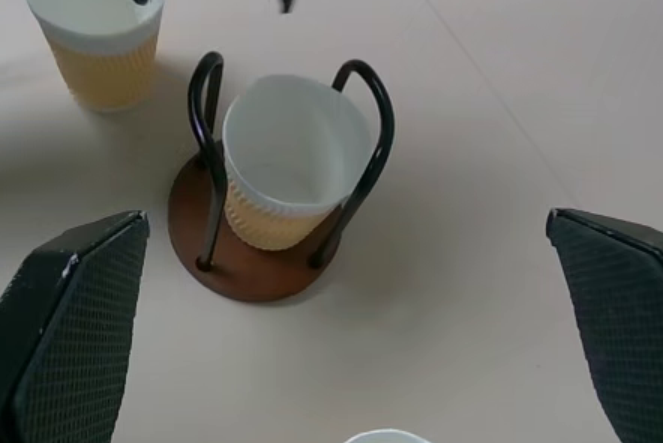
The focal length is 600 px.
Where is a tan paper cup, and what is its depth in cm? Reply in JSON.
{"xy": [102, 36], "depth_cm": 30.9}
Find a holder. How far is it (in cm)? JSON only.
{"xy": [239, 272], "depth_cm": 33.6}
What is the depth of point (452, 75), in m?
0.442
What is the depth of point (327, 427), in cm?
31.3
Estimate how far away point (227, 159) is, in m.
0.273
